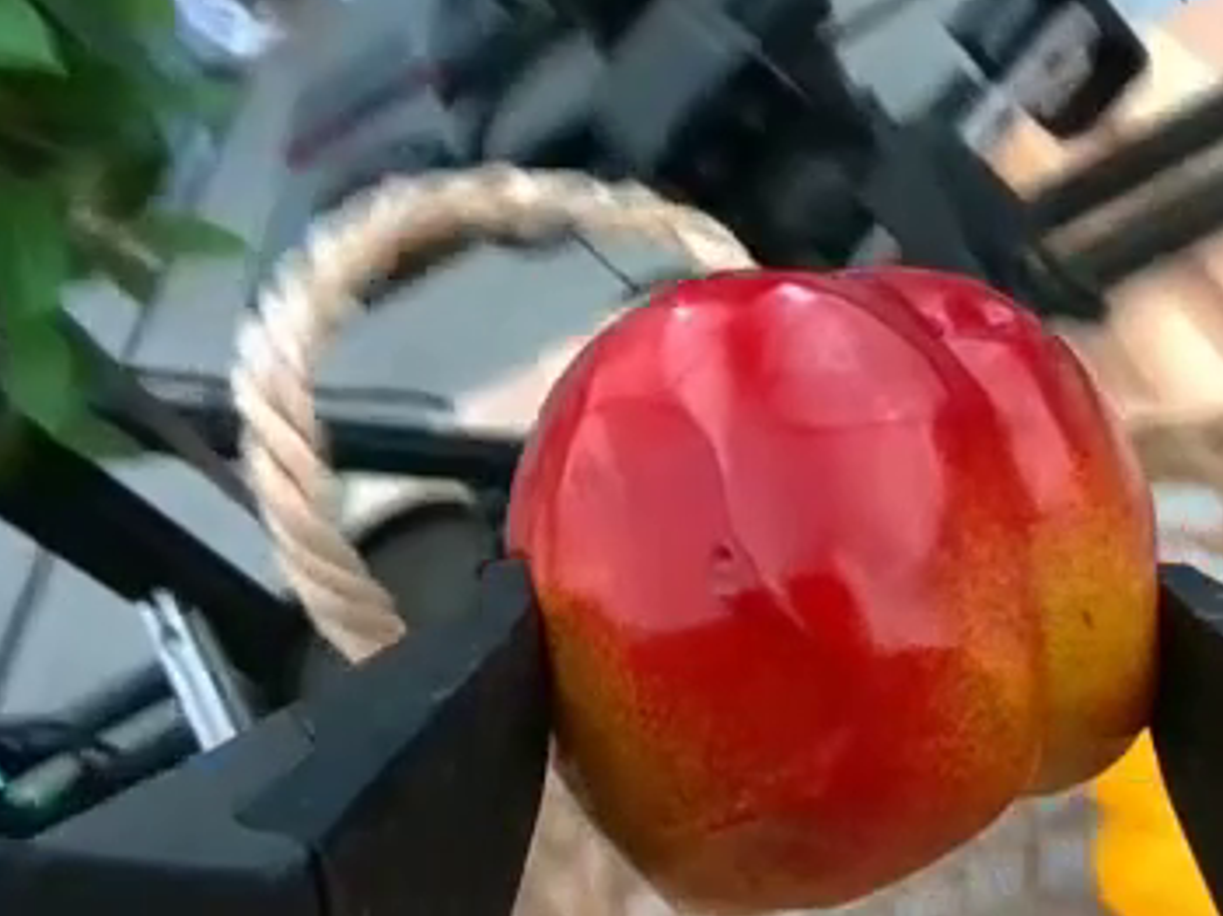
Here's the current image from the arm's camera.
Q1. If this photo were flipped horizontally, left to right, would the yellow pepper near <1154, 893> be on the right or left side of the red pepper near <836, 540>?
A1. left

Q2. Answer false or true: the red pepper near <836, 540> is to the right of the yellow pepper near <1154, 893>.
A2. false

Q3. Subtracting the camera distance of the red pepper near <836, 540> from that of the yellow pepper near <1154, 893>, is the result positive or negative?
A3. positive

Q4. Switching sharp focus from the red pepper near <836, 540> to the yellow pepper near <1154, 893>, should the focus distance move farther or nearer?
A4. farther

